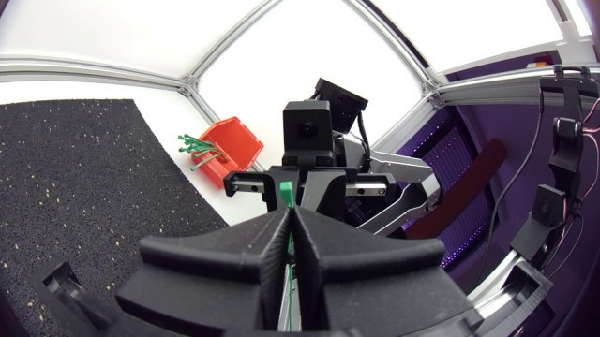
distance from camera to point (249, 73)?
Options: 778 mm | 1613 mm | 6942 mm | 3347 mm
778 mm
Given point (146, 192) and point (257, 162), return the one closer to the camera.
Options: point (257, 162) | point (146, 192)
point (146, 192)
Quick one: point (461, 125) or point (334, 168), which is farther out from the camera?
Options: point (334, 168) | point (461, 125)
point (461, 125)
